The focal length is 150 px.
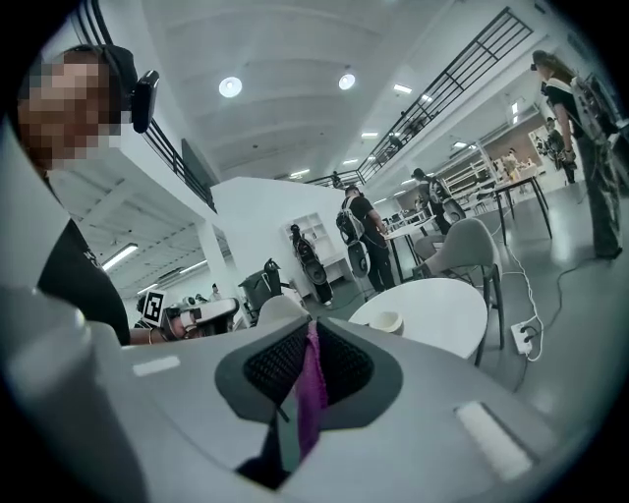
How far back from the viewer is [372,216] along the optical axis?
5.254 ft

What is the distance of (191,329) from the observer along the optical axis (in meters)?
0.20

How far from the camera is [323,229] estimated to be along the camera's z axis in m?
3.46

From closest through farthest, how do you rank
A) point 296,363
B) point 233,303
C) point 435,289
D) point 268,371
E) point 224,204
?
point 268,371 → point 296,363 → point 233,303 → point 435,289 → point 224,204

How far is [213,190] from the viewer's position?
10.465 ft

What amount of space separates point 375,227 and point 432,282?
3.974 ft

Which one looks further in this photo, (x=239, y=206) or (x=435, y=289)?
(x=239, y=206)

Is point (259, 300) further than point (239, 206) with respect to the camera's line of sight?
No

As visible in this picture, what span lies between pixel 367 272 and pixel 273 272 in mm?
1056

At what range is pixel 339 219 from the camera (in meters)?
1.77

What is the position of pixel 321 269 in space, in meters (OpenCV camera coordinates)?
(0.102, 0.369, 2.439)

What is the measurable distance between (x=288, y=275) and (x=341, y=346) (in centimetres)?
324.5

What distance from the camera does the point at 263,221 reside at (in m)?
3.29

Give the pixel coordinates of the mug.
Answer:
[385, 321]

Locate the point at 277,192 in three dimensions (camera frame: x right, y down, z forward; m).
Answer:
(-0.928, -1.352, 3.447)

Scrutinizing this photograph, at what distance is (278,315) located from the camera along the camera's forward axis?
38.12 inches

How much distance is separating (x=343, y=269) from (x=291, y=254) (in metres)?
1.25

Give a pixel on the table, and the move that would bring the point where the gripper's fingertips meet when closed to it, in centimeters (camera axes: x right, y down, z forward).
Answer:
[436,316], offset (34.8, 14.3, 22.1)

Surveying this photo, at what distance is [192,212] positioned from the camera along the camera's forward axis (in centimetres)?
214.2
